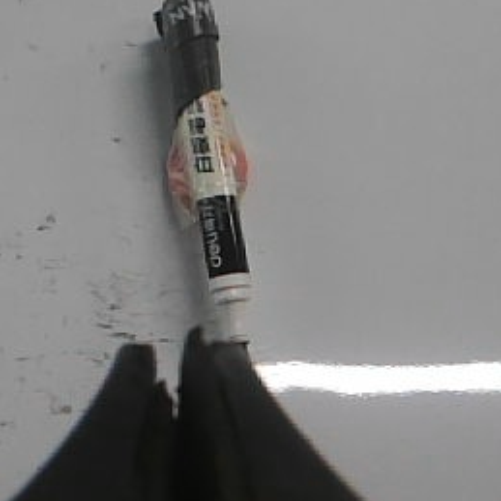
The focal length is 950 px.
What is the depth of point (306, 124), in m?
0.362
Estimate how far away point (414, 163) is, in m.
0.359
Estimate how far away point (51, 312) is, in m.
0.344
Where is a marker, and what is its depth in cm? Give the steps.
Pixel: (207, 165)
Edges: (169, 167), (246, 161)
Span in pixels = √((246 − 169)² + (167 − 161)²) = 77 px
True span ≈ 2.8 cm
Distance = focal length × true span ÷ span in pixels = 950 × 2.8 ÷ 77 = 34.5 cm
